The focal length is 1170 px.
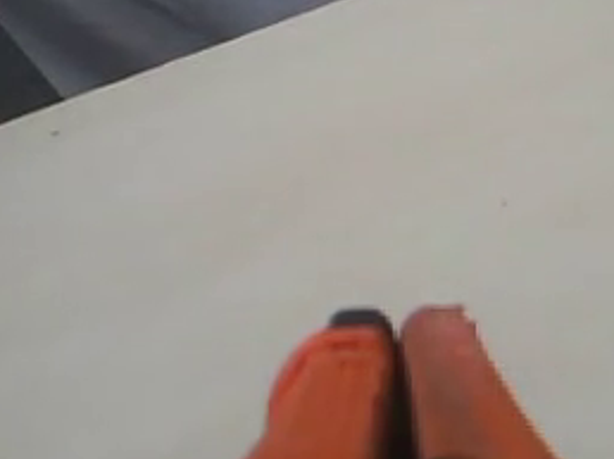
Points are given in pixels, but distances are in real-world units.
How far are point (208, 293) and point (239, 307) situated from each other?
0.02 meters

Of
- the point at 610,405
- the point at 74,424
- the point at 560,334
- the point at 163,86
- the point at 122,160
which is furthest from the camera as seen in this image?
the point at 163,86

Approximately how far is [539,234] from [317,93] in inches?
7.64

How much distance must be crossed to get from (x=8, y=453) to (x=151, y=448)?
0.07 meters

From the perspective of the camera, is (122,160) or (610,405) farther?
(122,160)

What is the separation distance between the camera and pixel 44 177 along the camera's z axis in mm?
646

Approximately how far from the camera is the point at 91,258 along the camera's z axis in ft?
1.83

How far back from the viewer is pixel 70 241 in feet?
1.90

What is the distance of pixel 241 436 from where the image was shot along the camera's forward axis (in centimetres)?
42.3

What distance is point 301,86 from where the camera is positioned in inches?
24.36

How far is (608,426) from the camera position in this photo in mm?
363

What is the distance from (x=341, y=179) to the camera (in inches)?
20.91

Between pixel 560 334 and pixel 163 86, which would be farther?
pixel 163 86

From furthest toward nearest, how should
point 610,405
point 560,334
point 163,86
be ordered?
point 163,86, point 560,334, point 610,405

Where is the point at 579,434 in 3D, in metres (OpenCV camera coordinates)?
(0.084, 0.062, 0.365)

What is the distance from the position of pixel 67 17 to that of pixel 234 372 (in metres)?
0.56

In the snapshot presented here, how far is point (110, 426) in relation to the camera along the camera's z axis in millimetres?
455

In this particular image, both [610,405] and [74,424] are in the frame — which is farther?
[74,424]

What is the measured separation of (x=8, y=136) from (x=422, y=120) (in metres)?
0.28

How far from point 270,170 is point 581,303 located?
0.20 m

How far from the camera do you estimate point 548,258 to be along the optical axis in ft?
1.43

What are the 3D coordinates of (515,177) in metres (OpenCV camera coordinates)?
(0.086, -0.021, 0.483)

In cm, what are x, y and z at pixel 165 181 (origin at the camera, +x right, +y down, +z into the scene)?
(-7.0, -2.4, 59.1)
